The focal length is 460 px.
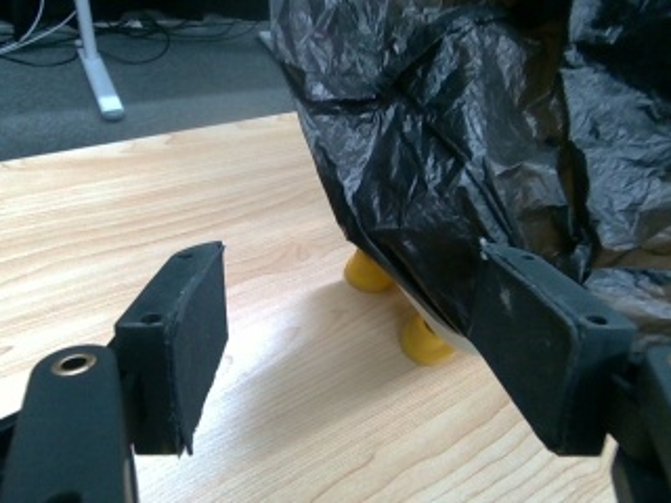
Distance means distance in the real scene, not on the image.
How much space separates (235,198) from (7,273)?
0.574ft

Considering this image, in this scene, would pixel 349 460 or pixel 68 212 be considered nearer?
pixel 349 460

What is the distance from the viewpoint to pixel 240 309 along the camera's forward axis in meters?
0.313

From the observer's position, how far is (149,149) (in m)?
0.398

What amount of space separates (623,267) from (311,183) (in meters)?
0.331

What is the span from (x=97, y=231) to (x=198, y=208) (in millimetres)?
78

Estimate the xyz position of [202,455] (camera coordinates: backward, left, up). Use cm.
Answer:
(-24.6, 7.4, -11.3)

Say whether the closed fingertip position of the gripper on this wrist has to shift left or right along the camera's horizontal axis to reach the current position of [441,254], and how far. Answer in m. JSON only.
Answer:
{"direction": "right", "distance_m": 0.022}

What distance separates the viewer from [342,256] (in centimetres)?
36.7

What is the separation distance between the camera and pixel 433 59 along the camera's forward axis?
0.123 metres

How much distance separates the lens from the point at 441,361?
0.319 metres

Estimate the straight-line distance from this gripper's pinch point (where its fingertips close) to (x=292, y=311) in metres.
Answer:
0.214

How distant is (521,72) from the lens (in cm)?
12.2

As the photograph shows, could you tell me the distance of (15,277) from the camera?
28.7 centimetres

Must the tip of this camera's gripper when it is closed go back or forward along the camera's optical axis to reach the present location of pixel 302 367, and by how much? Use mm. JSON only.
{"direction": "forward", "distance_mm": 181}

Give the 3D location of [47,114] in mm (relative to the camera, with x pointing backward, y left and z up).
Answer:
(-1344, 893, 426)

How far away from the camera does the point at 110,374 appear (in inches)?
2.41

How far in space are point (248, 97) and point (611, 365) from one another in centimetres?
171.9

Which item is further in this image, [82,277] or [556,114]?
[82,277]

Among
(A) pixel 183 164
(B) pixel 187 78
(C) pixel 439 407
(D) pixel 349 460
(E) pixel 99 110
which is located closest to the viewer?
(D) pixel 349 460

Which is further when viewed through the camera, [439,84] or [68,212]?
[68,212]

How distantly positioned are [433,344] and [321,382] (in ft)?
0.257

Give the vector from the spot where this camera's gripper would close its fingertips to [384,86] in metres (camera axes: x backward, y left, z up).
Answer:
(-0.016, -0.012, 0.054)

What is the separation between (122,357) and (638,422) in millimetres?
75

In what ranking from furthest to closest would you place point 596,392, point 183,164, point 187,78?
point 187,78, point 183,164, point 596,392

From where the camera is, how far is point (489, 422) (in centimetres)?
30.0

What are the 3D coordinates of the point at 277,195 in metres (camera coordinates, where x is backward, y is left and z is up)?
(-0.397, 0.051, 0.049)
